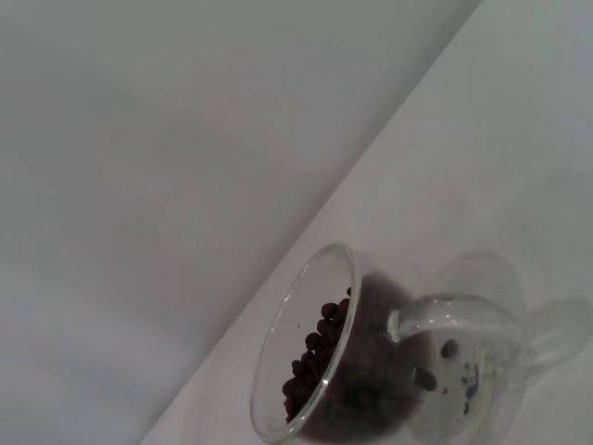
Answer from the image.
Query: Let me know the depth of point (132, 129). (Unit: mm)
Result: 511 mm, roughly.
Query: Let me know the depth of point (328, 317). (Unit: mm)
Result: 270 mm, roughly.
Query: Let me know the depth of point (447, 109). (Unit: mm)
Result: 394 mm, roughly.
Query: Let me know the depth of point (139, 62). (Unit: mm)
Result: 472 mm, roughly.
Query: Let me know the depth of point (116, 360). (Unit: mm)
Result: 712 mm, roughly.
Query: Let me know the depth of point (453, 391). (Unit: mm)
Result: 234 mm, roughly.
